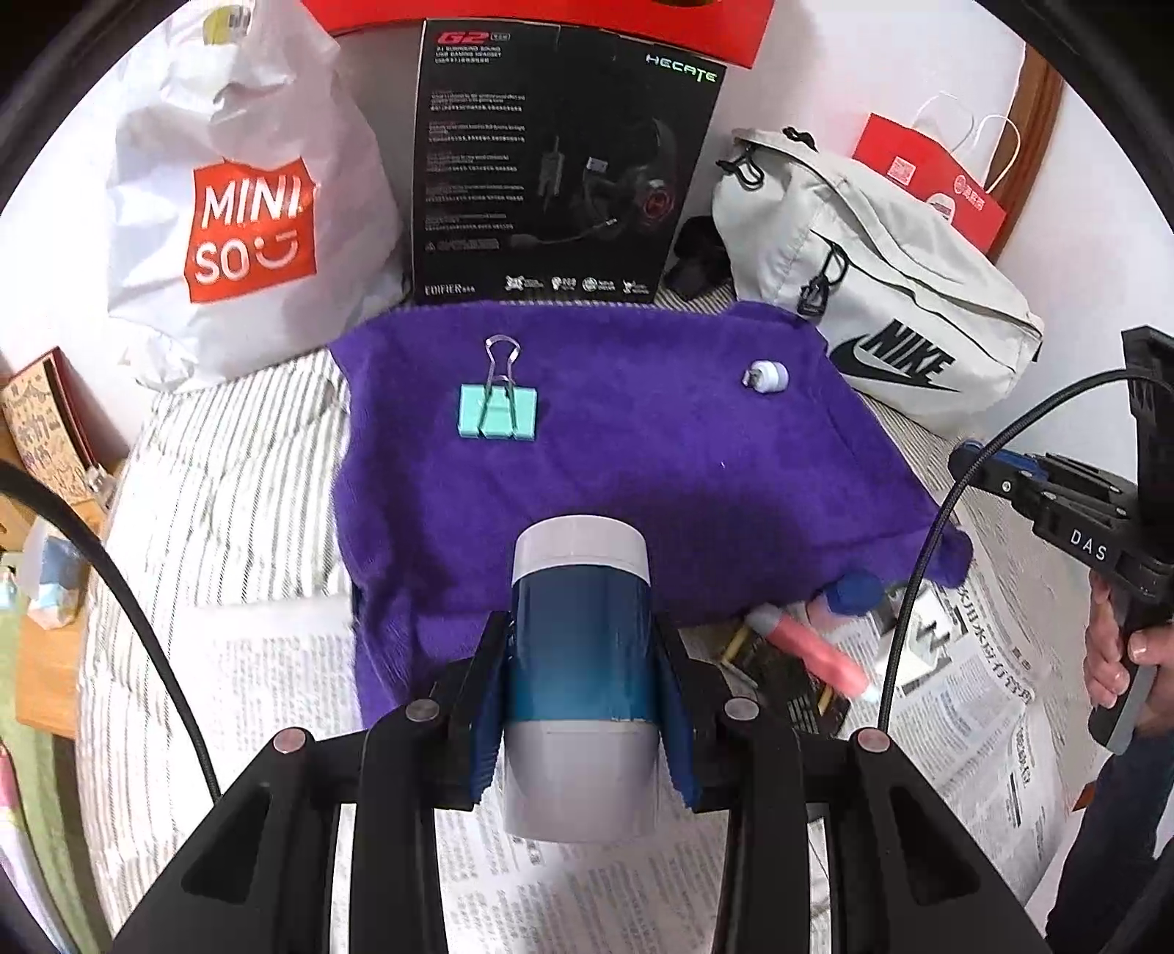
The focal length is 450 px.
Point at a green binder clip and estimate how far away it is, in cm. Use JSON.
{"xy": [495, 409], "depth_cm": 23.7}
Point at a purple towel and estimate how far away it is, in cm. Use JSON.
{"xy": [752, 498], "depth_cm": 24.8}
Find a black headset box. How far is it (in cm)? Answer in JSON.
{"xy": [560, 140], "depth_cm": 23.0}
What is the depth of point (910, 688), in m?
0.19
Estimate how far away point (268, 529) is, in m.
0.19
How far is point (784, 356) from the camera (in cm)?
32.2
